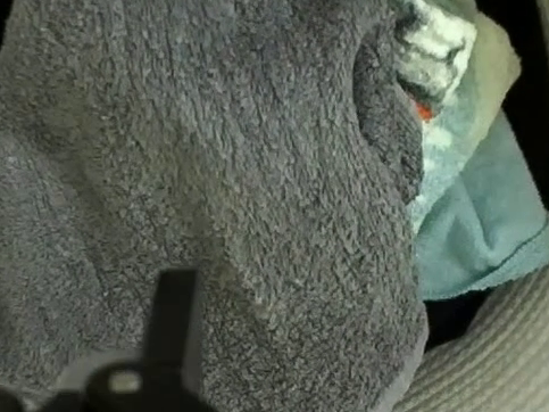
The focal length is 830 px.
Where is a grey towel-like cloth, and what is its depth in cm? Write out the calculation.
Position in the image: (202, 137)
Edge pixels: (0, 52), (406, 219)
Apparent size = √((406 - 0)² + (219 - 52)²) = 439 px
Actual size ≈ 17.6 cm
Distance = focal length × actual size / apparent size = 830 × 17.6 / 439 = 33.3 cm
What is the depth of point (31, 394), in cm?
38.3
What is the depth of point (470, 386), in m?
0.456
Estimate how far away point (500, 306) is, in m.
0.474
